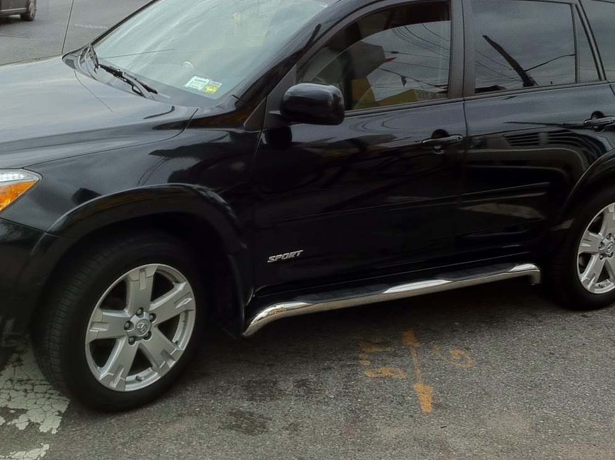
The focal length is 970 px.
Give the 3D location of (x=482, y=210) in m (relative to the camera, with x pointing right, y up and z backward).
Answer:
(0.84, 0.09, -4.67)

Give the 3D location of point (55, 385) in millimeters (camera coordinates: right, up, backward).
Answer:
(-960, -594, -3673)

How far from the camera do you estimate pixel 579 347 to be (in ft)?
16.2

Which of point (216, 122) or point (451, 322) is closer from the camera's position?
point (216, 122)

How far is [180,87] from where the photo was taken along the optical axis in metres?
4.14

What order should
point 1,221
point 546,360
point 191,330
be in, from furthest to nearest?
point 546,360 > point 191,330 > point 1,221

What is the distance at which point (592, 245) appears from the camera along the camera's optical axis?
526cm

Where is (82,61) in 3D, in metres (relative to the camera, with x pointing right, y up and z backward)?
(-1.14, 0.85, -4.86)

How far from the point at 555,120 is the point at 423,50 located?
84 centimetres

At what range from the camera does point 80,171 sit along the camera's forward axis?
3.46m

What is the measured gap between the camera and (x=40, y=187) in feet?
11.1

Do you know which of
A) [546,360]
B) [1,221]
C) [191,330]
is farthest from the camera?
[546,360]

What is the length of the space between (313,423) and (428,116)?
4.85 feet

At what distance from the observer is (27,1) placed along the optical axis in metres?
19.9

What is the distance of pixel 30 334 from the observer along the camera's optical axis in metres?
3.63

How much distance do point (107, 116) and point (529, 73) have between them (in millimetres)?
2173

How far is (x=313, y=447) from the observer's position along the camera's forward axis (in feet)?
12.2

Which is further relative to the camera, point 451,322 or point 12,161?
point 451,322

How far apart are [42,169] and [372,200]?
148cm

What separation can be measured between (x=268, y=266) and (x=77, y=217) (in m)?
0.92

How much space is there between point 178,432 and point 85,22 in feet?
59.7

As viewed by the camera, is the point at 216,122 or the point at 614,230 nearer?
the point at 216,122

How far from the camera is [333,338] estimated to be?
187 inches
